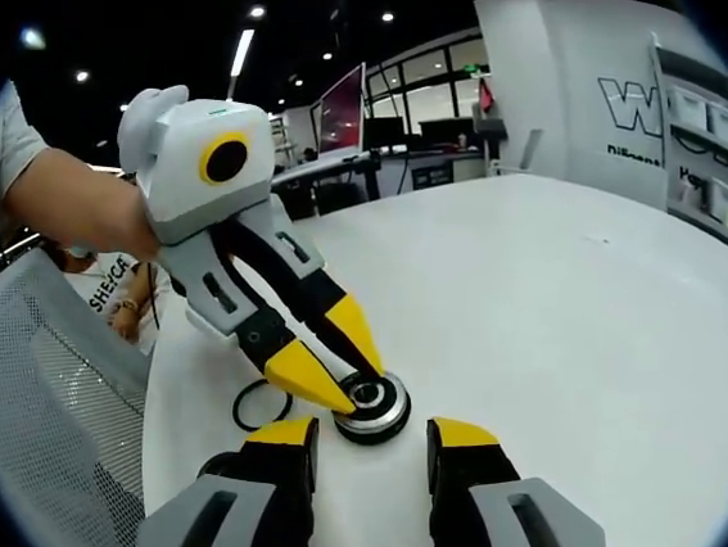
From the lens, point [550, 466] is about 0.086 m away.
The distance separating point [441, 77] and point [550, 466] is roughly 4.123 m.
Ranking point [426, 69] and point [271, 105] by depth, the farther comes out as point [271, 105].
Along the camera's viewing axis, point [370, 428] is 0.117 m out.
